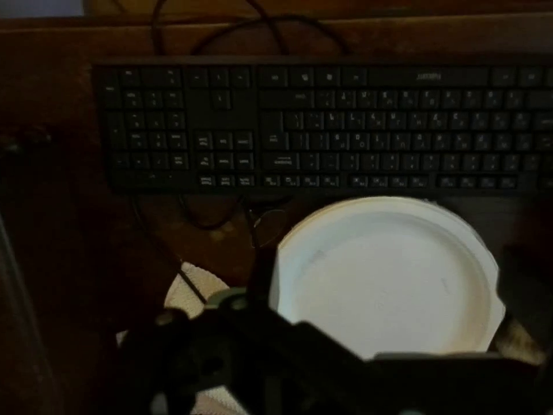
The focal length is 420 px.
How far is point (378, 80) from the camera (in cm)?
38.5
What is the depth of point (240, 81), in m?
0.388
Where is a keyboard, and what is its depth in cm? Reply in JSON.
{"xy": [224, 124], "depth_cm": 40.2}
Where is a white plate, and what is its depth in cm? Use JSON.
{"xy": [385, 277], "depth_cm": 43.8}
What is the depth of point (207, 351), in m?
0.112
